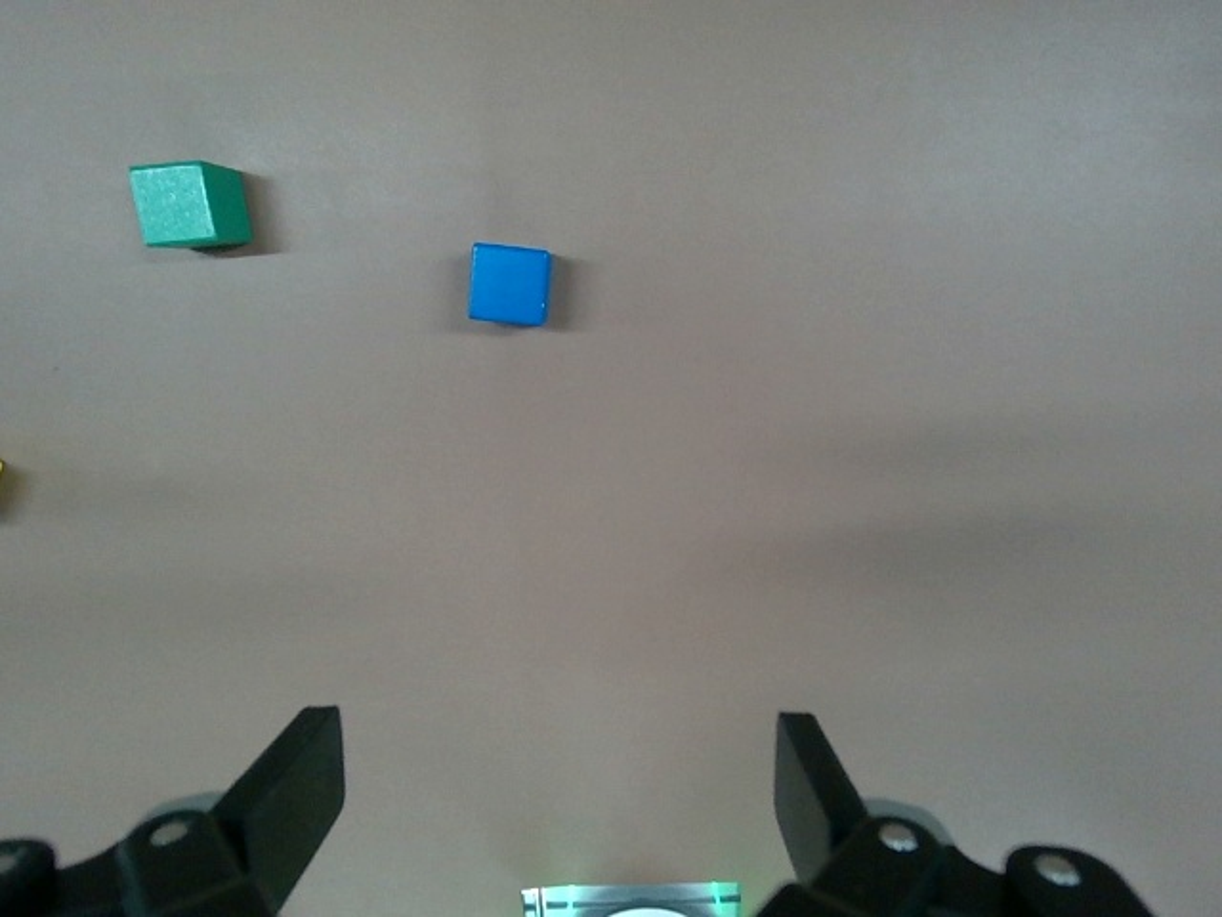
**If the robot pushed the blue block at x=510, y=276 sideways toward the green block at x=188, y=201, would it push to the right or left, as seen by the camera?**
Left.

**Which side of the blue block at x=510, y=276 is the green block at x=188, y=201 not on, right or left?**
Right.

